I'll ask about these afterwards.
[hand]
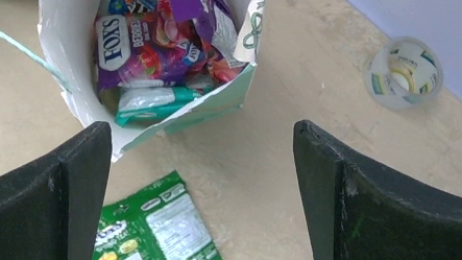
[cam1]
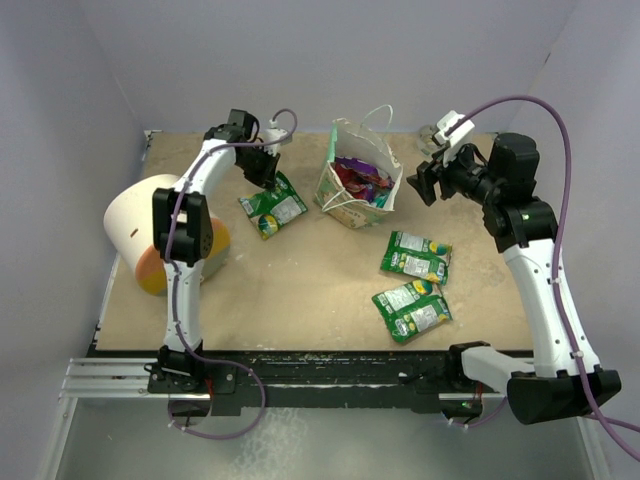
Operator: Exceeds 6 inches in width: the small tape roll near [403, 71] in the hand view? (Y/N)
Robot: N.
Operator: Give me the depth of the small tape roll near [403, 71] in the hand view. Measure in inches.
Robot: 23.1 inches.
